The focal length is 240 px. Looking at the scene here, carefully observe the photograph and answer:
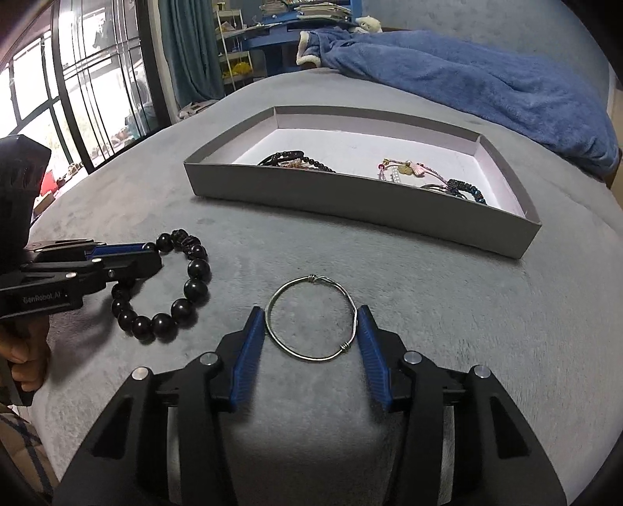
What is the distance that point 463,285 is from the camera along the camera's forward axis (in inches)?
4.96

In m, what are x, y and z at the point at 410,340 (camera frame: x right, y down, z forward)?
(0.051, 0.043, 0.107)

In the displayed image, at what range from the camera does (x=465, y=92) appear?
553 millimetres

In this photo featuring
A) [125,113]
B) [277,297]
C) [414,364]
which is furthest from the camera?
[125,113]

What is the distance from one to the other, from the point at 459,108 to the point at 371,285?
0.852 metres

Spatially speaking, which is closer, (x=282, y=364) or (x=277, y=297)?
(x=282, y=364)

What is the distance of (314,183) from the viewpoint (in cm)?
15.3

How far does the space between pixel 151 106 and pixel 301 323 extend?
2.329 meters

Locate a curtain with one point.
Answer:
[189, 55]

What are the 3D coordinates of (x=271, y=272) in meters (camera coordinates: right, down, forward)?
(-0.022, 0.010, 0.142)

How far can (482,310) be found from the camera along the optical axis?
0.112 metres

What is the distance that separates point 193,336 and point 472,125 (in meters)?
0.609

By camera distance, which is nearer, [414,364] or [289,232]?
[414,364]

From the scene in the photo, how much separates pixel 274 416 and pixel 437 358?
0.268 feet

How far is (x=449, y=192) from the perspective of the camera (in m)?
0.180

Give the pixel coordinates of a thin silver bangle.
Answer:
[312, 317]

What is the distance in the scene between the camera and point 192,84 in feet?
4.556

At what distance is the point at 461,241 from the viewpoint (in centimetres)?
14.5

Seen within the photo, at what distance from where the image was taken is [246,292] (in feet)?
0.434
